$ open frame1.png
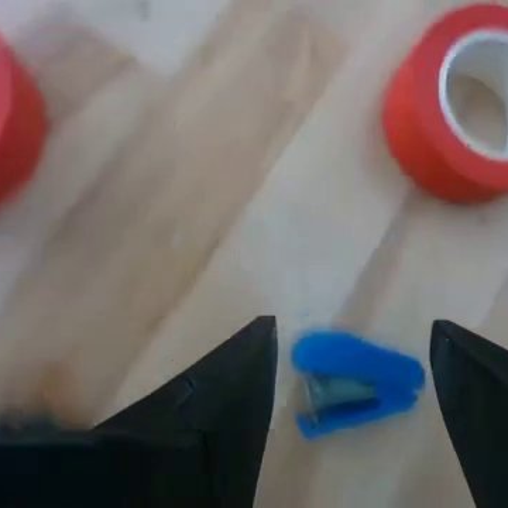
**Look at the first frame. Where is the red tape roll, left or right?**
Right.

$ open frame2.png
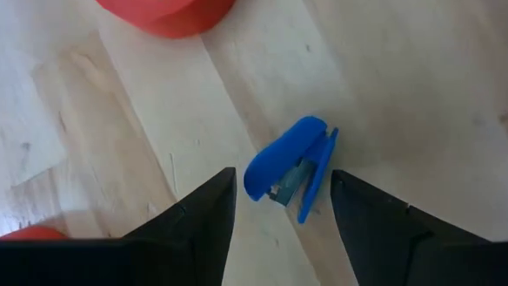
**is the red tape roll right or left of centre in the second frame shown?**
Left.

